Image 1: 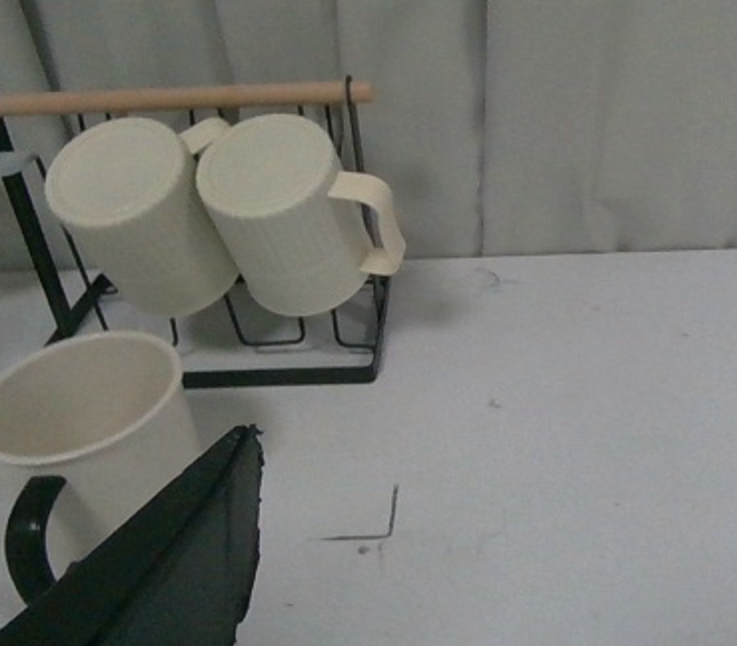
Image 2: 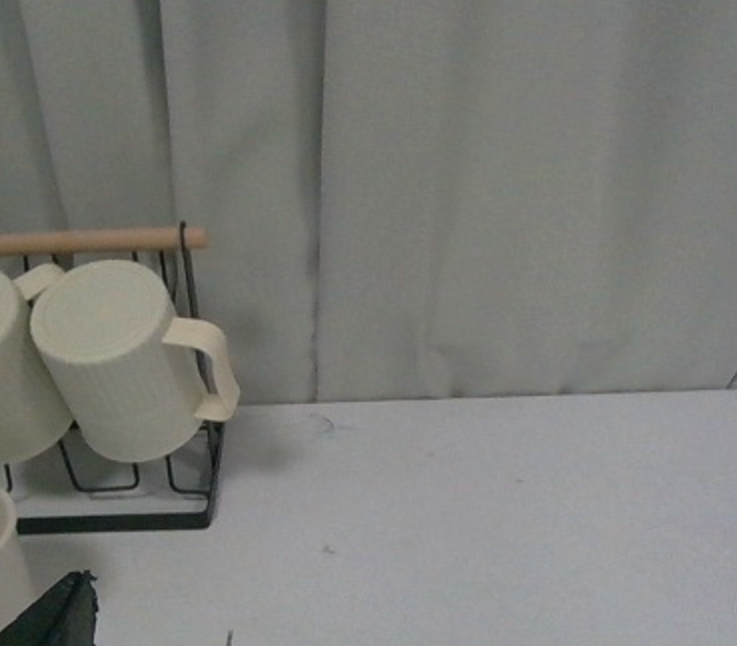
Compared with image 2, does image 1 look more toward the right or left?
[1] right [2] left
[2] left

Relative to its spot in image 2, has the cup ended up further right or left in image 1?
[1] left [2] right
[2] right

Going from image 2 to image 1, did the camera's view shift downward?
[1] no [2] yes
[2] yes

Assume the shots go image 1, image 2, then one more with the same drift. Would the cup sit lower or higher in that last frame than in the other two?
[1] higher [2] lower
[2] lower

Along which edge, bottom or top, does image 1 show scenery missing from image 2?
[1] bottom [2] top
[1] bottom

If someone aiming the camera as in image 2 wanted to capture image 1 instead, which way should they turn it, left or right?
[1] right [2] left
[2] left

